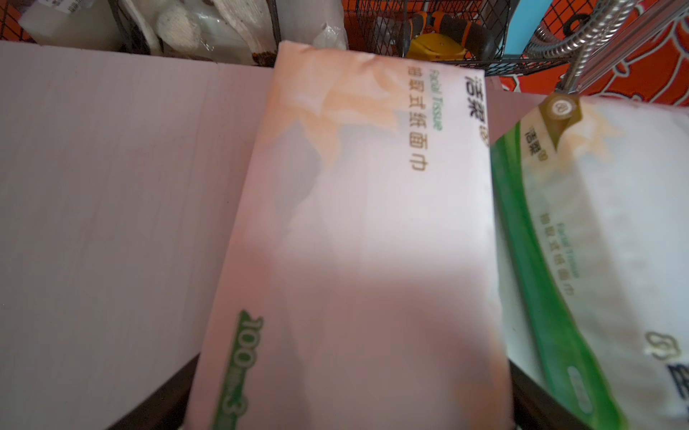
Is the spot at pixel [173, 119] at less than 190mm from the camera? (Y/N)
Y.

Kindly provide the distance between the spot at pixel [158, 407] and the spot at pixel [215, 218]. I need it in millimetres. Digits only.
73

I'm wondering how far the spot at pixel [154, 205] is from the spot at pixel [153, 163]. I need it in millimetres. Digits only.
22

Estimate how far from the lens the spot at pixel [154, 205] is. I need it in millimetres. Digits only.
116

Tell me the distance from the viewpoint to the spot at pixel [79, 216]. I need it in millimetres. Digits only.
109

